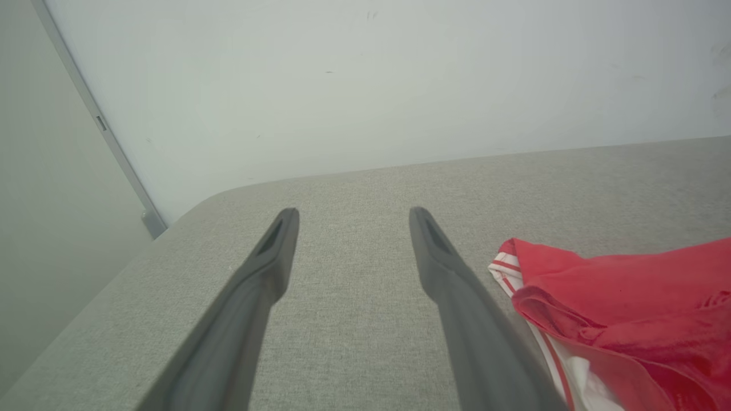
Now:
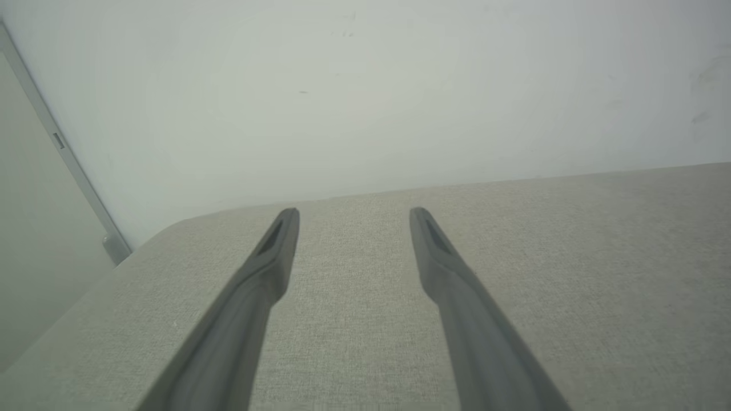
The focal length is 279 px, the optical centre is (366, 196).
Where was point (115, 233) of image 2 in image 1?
[152, 209]
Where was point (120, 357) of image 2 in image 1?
[185, 293]
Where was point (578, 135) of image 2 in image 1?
[595, 110]
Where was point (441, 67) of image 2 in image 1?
[460, 45]
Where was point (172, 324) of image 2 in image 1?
[227, 268]
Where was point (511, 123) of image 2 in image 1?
[529, 98]
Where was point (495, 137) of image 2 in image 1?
[512, 113]
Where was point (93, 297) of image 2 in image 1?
[150, 253]
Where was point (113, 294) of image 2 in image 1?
[168, 249]
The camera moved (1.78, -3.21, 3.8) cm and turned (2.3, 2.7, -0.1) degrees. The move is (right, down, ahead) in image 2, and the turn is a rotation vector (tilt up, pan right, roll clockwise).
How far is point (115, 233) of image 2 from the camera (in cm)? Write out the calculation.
Match in image 1: (152, 209)
Lens distortion: too large to triangulate
Depth by eye ≈ 76.7 cm
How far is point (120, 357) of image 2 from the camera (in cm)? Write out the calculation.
Match in image 1: (185, 293)
Lens distortion: too large to triangulate
Depth by eye ≈ 24.3 cm
